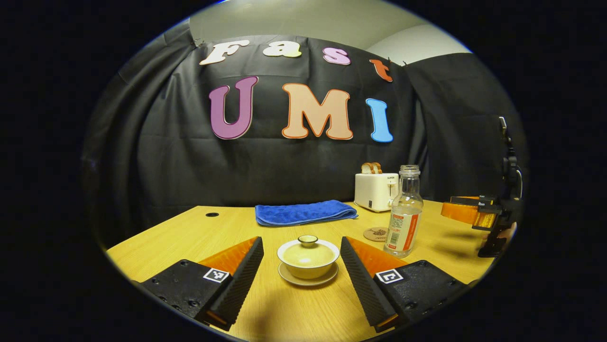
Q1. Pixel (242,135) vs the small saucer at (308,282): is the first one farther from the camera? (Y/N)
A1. Y

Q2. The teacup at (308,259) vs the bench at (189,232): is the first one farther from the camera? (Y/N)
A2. N

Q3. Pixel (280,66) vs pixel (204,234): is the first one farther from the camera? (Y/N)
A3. Y

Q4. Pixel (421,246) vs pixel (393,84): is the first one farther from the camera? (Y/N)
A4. N

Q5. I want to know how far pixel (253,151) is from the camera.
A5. roughly 25.5 inches

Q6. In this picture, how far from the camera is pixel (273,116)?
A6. roughly 25.3 inches

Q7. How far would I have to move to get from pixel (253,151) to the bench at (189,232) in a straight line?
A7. roughly 18.3 inches

